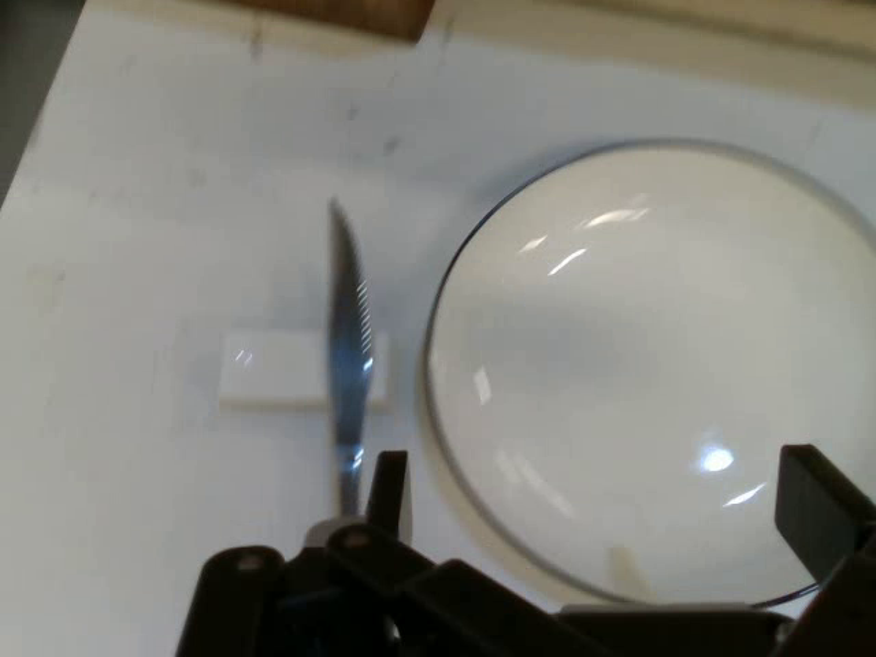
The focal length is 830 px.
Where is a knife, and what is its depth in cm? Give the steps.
Pixel: (351, 359)
Edges: (329, 357), (371, 357)
Size in pixels = 371 - 329 = 42 px
True size: about 1.9 cm
Distance from the camera = focal length * true size / size in pixels = 830 * 1.9 / 42 = 37.5 cm
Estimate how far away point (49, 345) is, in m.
0.378
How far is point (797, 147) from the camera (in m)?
0.366
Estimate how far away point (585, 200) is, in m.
0.349
